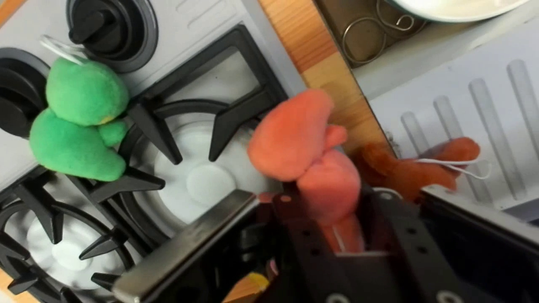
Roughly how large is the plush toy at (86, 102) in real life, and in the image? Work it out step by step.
Actual size ≈ 5.9 cm
Opposite edges: (72, 175), (95, 62)
Apparent size = √((95 - 72)² + (175 - 62)²) = 115 px
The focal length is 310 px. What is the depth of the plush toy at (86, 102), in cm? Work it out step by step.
Distance from the camera = focal length × actual size / apparent size = 310 × 5.9 / 115 = 15.9 cm
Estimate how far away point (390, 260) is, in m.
0.091
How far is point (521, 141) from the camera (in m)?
0.174
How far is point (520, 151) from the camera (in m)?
0.176
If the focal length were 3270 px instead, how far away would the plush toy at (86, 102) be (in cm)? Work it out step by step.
Distance from the camera = focal length × actual size / apparent size = 3270 × 5.9 / 115 = 167.8 cm
